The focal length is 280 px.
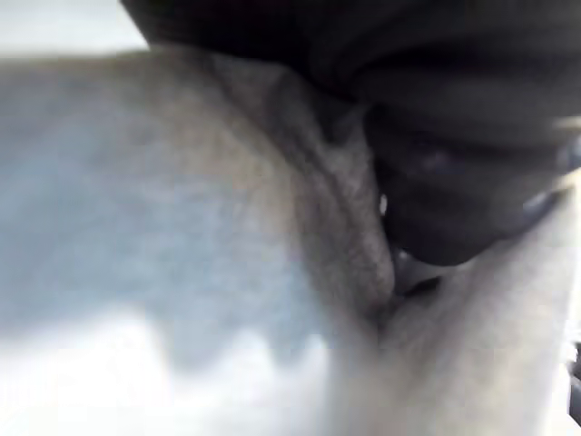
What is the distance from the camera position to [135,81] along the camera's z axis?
77 millimetres

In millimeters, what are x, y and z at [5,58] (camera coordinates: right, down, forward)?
(-69, -42, 66)

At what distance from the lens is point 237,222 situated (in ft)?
0.251

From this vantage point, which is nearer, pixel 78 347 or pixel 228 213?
pixel 78 347

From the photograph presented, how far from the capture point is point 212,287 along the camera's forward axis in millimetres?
69

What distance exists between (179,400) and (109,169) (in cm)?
5.5

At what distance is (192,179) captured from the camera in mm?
76

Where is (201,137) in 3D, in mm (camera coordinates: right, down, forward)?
(-27, -27, 80)

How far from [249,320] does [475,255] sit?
0.197 ft

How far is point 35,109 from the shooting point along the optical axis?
65 millimetres

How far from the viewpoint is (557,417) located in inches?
2.12

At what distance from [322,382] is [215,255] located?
0.040 meters

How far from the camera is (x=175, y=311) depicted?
0.209 feet

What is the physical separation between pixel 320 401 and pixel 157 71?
9.6 cm

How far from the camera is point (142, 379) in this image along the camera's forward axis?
5.5cm

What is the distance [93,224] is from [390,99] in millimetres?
72

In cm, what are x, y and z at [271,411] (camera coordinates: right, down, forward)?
(-0.5, 3.7, 6.0)

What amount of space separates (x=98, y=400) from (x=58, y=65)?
3.05 inches

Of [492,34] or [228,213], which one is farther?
[228,213]

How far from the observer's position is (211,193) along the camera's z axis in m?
0.077

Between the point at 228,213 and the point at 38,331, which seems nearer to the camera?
the point at 38,331
